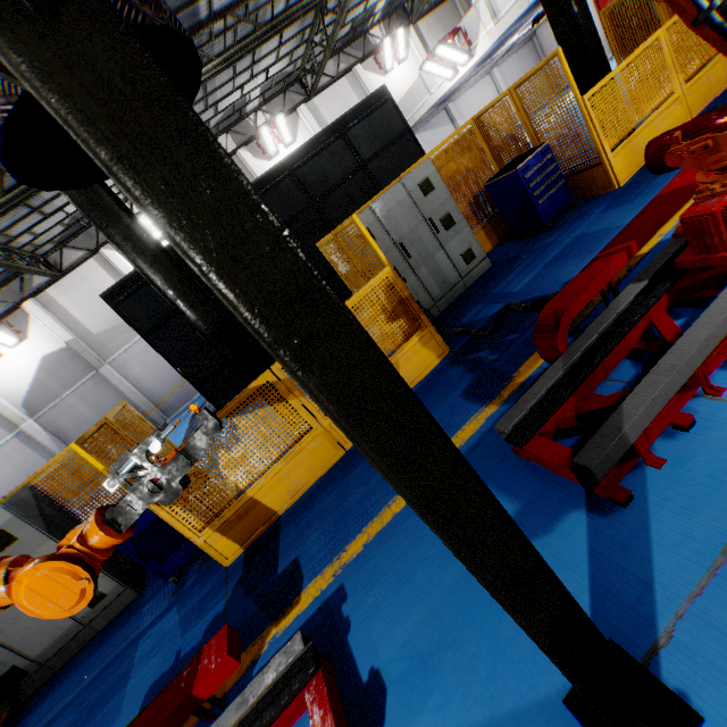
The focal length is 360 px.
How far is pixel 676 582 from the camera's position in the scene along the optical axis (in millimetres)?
1777

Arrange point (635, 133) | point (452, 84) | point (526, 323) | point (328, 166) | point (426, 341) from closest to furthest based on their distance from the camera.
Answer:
point (526, 323) < point (426, 341) < point (635, 133) < point (328, 166) < point (452, 84)

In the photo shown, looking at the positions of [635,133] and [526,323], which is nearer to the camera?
[526,323]

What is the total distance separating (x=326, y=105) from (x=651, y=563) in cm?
2347

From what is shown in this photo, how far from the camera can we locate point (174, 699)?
240cm

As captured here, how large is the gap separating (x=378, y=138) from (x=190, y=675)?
1250 centimetres

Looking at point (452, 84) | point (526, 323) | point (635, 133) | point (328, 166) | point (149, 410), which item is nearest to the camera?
point (526, 323)

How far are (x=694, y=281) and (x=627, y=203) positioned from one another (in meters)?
2.96

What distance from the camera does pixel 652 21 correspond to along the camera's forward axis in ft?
23.6

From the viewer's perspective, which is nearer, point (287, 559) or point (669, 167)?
point (669, 167)

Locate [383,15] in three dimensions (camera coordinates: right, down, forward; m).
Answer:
(1.08, -18.98, 19.81)

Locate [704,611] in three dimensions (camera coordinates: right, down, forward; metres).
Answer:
(1.54, 1.12, 1.64)

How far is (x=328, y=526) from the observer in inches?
150

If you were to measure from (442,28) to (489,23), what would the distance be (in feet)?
34.4

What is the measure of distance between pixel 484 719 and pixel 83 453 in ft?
13.6

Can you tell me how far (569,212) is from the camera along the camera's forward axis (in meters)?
6.37

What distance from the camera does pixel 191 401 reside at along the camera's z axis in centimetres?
1920

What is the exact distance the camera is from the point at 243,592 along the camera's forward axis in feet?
12.7

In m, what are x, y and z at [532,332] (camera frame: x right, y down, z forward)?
(1.97, -0.36, 4.24)

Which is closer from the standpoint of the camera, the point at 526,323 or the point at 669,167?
the point at 669,167

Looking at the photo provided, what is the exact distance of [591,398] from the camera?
2873mm

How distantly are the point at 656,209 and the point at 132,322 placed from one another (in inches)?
419

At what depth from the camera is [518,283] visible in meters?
5.47
